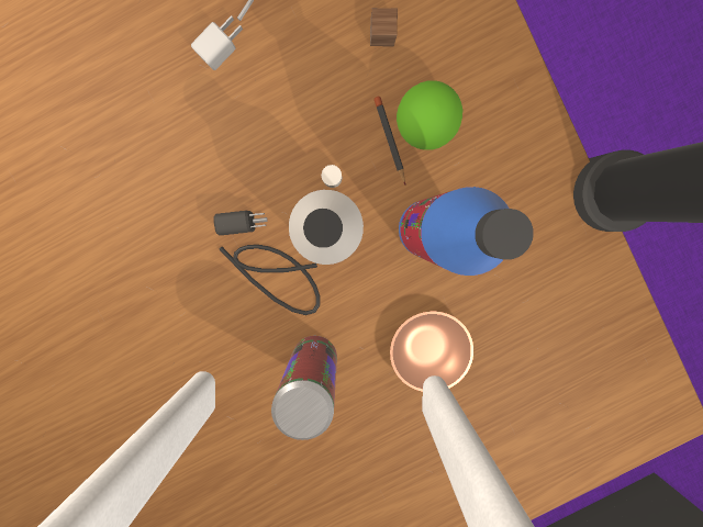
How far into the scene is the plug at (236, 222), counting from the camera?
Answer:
The depth is 39.4cm.
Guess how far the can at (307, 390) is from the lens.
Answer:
About 30.9cm from the camera.
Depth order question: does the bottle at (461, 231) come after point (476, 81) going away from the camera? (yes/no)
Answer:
No
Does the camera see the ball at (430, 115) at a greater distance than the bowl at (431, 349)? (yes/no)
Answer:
No
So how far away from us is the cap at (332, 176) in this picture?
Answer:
The camera is 39.8cm from the cap at (332, 176).
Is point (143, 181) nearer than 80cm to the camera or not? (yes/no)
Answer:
Yes
